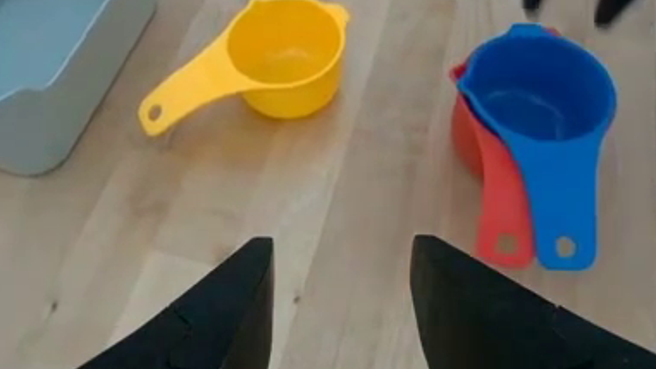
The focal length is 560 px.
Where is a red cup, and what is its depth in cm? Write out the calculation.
Location: (491, 193)
Endpoints: (479, 121), (510, 267)
Size in pixels = sqrt((510 - 479)**2 + (267 - 121)**2) = 149 px
Real size ~ 7.9 cm
Distance = focal length * real size / size in pixels = 560 * 7.9 / 149 = 29.7 cm
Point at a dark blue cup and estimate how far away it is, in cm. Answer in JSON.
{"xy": [536, 102], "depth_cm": 35.1}
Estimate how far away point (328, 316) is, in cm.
30.5
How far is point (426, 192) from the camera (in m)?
0.341
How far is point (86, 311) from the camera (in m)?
0.315
